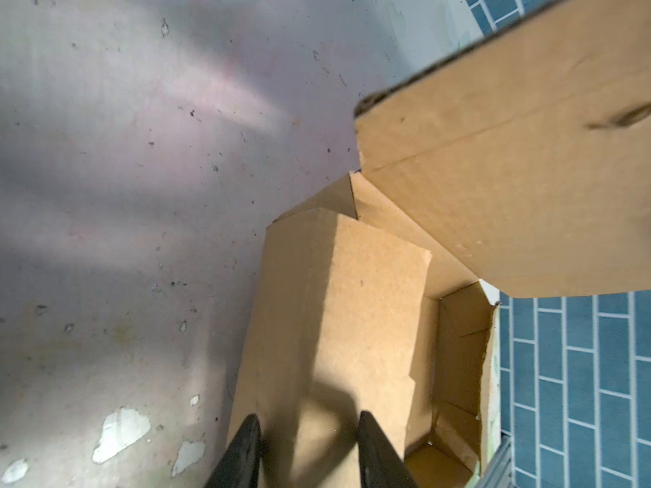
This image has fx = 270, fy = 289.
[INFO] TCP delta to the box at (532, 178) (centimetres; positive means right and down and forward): [8.3, -7.0, 3.9]
